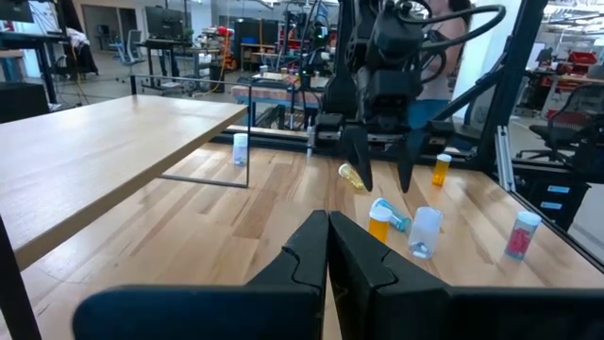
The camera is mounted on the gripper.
the white cap at 527,217 z-depth ... 0.39 m
L/R of the white cap at 527,217 w.r.t. gripper ... right
